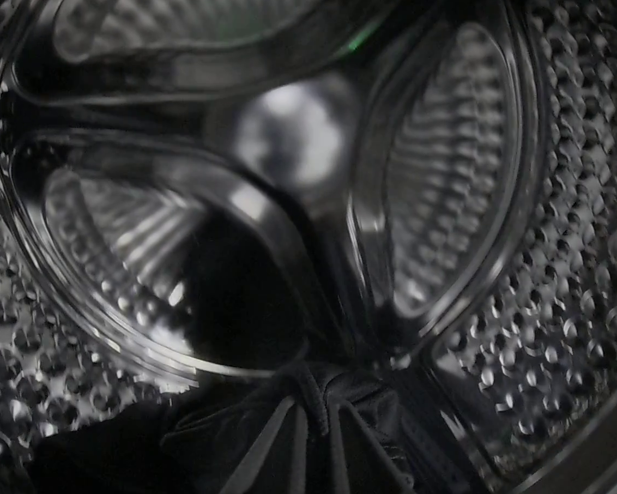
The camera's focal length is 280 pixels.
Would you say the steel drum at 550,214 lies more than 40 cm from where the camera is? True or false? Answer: false
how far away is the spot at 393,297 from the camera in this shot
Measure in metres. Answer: 0.270 m
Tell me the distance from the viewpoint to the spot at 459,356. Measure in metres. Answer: 0.253 m
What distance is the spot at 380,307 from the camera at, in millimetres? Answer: 265 mm
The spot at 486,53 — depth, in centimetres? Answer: 20.0 cm
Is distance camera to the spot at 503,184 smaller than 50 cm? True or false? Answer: true
